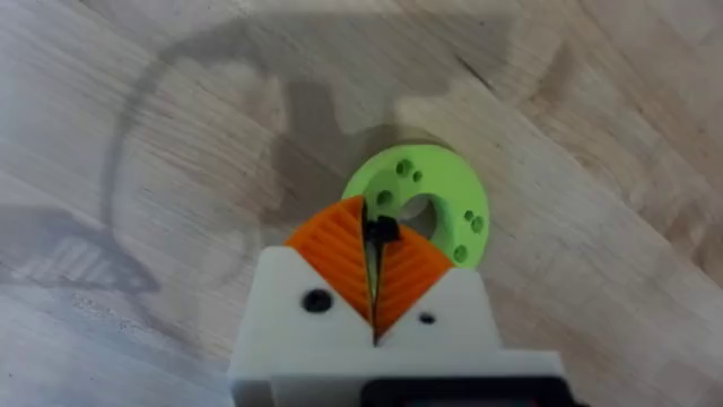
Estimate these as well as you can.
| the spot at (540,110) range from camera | 9.6 in. |
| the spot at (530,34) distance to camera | 9.0 in. |
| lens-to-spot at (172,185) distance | 8.6 in. |
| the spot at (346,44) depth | 8.4 in. |
